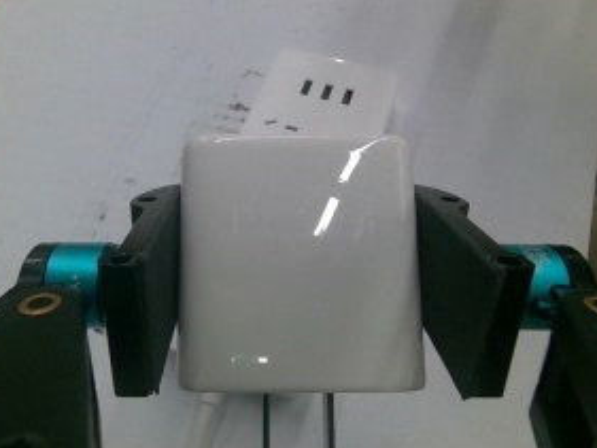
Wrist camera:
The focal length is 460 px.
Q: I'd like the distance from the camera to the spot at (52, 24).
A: 37.9 cm
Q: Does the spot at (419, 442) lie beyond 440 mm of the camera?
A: No
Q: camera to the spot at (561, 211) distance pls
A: 30.2 cm
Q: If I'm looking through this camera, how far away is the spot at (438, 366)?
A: 26.3 cm
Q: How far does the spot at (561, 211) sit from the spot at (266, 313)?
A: 27.4 cm
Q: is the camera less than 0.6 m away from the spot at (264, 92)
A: Yes
